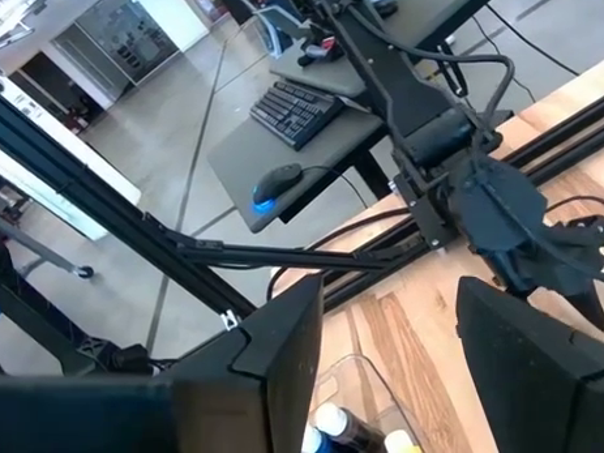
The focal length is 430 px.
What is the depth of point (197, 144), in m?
4.537
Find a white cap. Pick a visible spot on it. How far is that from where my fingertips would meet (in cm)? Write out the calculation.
Where the fingertips would meet: pixel (391, 291), depth ≈ 10.9 cm
White cap: pixel (332, 418), depth ≈ 43.1 cm
Ahead = object depth - fingertip depth = 43.1 - 10.9 = 32.2 cm
Right of the fingertips ≈ -3.0 cm
Down from the fingertips ≈ 18.4 cm
Total distance = √(ahead² + right² + down²) = √(32.2² + (-3.0)² + 18.4²) = 37.2 cm
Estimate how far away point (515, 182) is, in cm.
31.8
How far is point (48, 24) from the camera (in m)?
5.013
